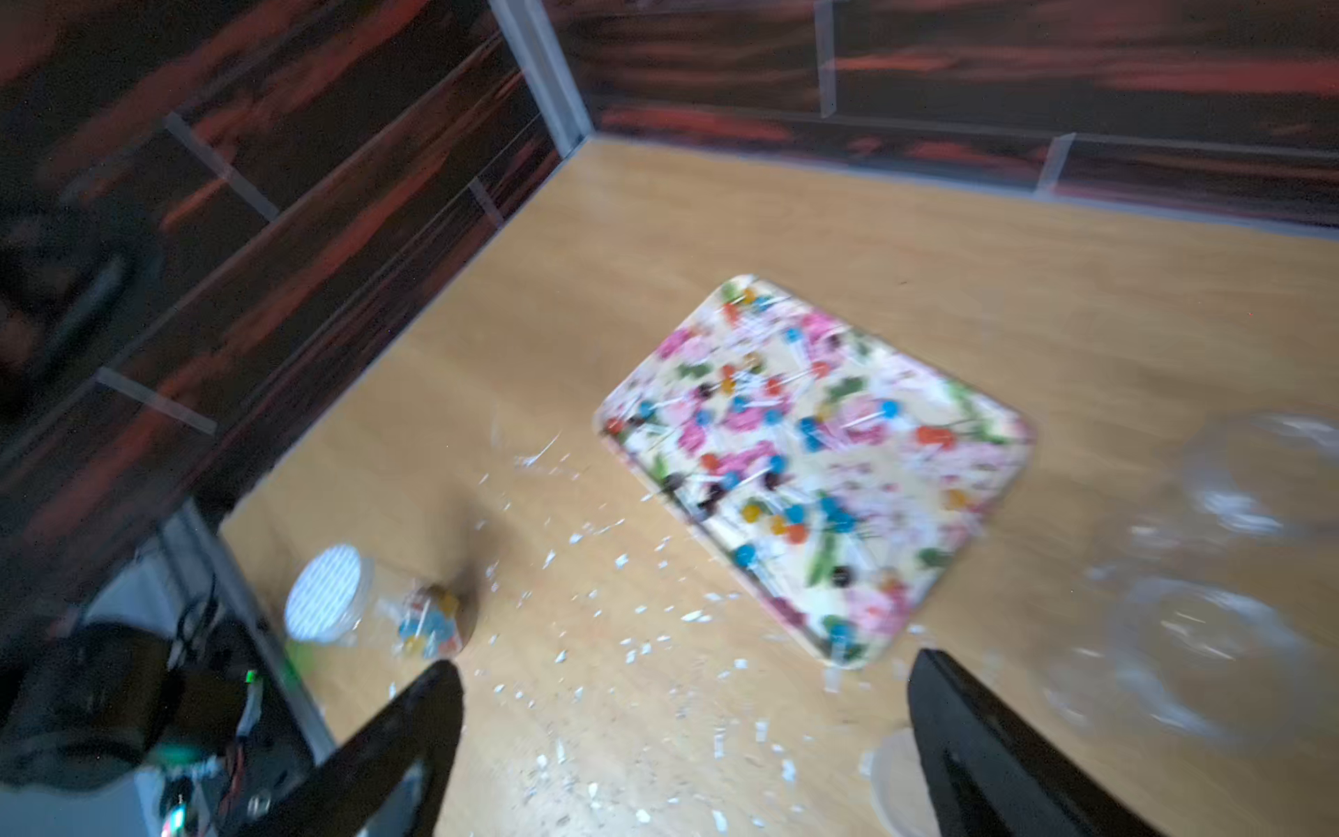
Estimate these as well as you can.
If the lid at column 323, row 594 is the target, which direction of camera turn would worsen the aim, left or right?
right

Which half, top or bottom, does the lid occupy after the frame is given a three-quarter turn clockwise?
bottom

